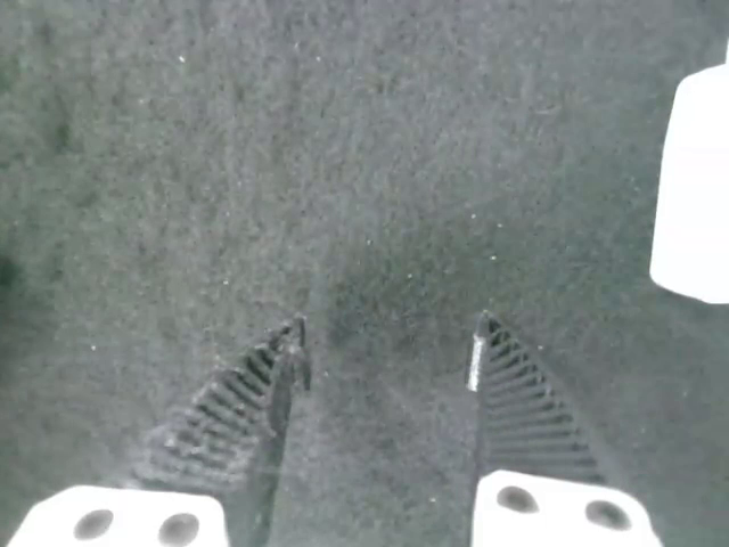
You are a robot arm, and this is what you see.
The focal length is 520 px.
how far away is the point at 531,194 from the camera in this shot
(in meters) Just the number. 0.124
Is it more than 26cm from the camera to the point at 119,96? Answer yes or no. No.
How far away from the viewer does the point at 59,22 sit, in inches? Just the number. 4.8
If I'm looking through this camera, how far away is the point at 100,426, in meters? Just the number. 0.140
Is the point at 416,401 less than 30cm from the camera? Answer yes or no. Yes.
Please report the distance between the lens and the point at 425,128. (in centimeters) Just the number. 12.2
